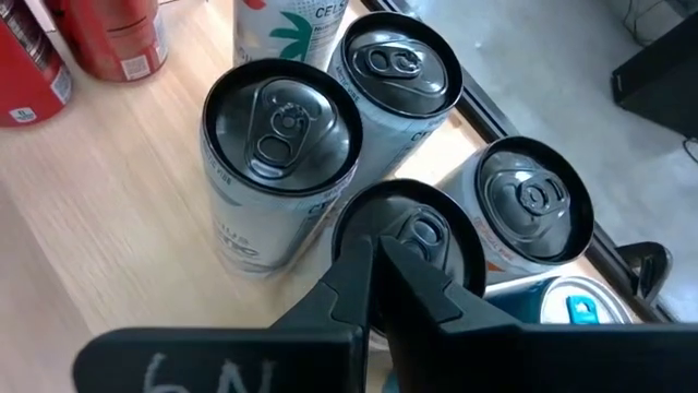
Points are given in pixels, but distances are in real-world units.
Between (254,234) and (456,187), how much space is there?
0.08m

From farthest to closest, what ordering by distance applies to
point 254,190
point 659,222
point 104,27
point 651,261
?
point 659,222, point 651,261, point 104,27, point 254,190

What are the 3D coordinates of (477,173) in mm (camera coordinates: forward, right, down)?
(136, 50, -8)

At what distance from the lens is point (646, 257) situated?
39.2cm

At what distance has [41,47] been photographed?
0.21 m

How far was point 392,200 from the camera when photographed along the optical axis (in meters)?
0.13

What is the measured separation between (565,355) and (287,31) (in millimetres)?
170

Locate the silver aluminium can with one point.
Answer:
[412, 242]

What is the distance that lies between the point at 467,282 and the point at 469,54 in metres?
1.90

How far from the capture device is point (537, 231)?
0.13 metres

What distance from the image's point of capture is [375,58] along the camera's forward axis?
0.475ft

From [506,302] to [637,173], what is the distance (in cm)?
216.5

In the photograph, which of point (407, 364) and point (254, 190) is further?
point (254, 190)

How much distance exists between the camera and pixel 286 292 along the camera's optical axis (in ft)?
0.81

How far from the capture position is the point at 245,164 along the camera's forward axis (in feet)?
0.37

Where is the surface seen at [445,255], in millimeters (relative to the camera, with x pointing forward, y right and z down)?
(120, 33, 21)

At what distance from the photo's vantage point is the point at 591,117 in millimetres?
1862

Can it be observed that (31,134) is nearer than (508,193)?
No
